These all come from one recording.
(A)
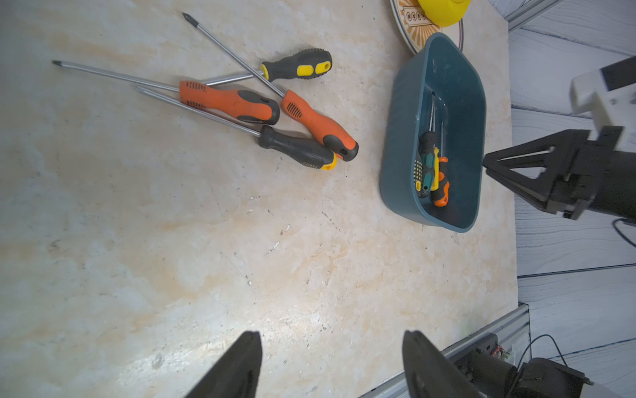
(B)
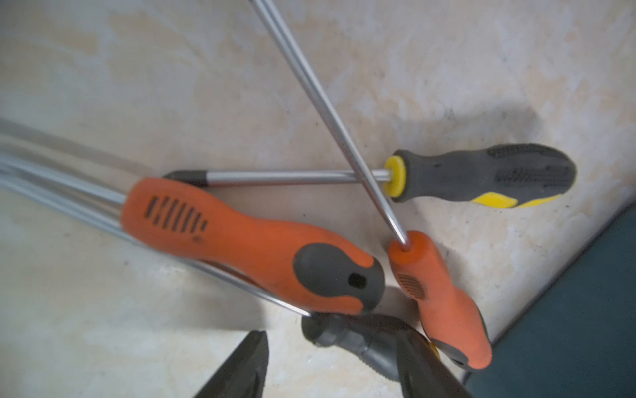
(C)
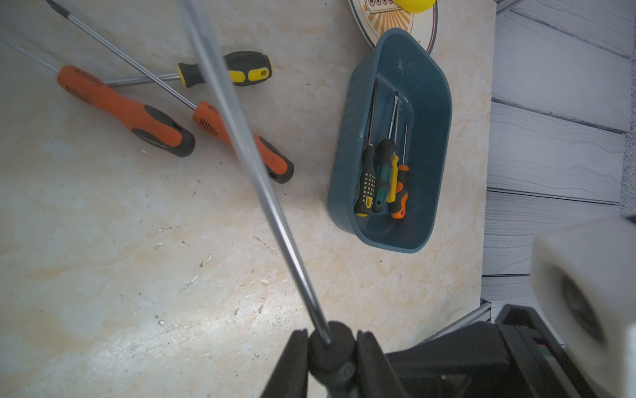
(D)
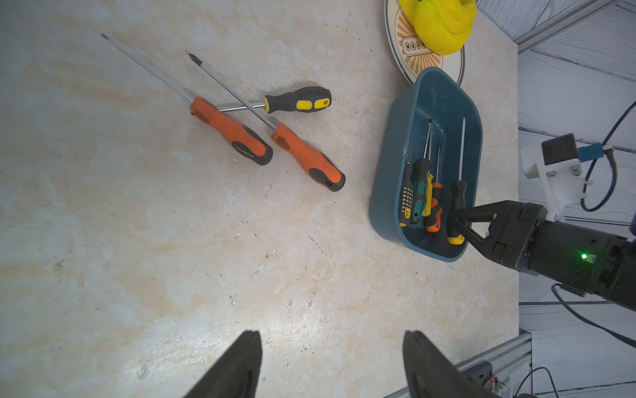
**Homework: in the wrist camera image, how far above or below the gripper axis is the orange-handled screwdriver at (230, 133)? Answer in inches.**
up 2.0 in

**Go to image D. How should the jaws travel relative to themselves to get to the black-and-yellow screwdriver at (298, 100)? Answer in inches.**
left 1.2 in / up 3.0 in / forward 8.6 in

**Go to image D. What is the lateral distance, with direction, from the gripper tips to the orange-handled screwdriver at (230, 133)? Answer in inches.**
left 3.7 in

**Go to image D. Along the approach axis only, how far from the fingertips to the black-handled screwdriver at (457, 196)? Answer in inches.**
approx. 9.3 in

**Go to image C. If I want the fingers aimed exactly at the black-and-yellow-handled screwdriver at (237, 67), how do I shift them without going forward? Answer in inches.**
left 3.1 in / up 4.1 in

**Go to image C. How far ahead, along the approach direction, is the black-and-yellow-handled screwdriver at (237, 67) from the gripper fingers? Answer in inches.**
approx. 6.8 in

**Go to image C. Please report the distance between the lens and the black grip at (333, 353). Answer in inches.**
approx. 3.1 in

